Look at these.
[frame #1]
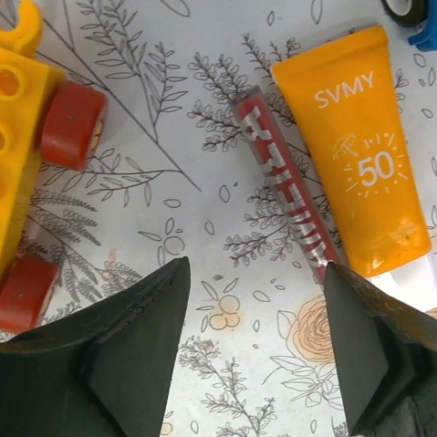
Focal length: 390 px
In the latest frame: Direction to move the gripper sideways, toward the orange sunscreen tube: right.
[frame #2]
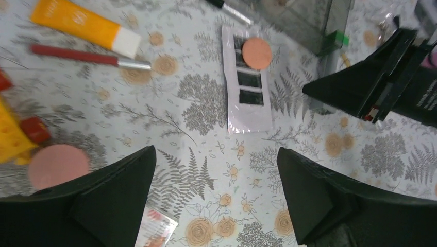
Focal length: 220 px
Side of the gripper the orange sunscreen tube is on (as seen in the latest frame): left
